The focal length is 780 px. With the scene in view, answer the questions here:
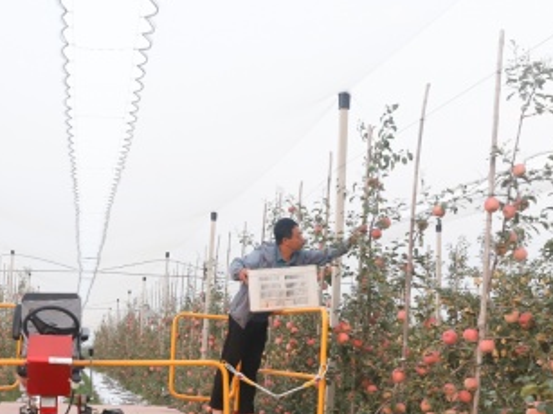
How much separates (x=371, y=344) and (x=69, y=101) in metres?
3.17

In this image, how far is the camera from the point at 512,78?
3.82 m

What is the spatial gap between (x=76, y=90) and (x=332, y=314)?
2.62 m

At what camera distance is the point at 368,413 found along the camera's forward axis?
4.58 meters

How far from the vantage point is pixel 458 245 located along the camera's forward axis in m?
11.4

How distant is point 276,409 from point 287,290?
1.58 m

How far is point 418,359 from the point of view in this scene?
168 inches

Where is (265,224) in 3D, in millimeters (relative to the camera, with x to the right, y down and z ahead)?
(-154, 221, 10011)

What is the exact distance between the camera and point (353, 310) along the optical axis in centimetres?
547

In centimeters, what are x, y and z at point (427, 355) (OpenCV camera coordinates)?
(69, 70, 379)

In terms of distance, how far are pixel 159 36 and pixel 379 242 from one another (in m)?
2.04

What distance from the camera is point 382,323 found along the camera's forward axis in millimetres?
5368

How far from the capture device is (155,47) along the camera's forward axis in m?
5.22

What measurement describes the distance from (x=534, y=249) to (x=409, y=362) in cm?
742

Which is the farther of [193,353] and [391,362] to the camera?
[193,353]

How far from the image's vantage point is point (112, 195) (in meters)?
11.2

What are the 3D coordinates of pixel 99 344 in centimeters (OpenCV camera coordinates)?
(-612, 479, 2658)

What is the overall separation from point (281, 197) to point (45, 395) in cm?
705

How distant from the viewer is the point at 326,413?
17.0 feet
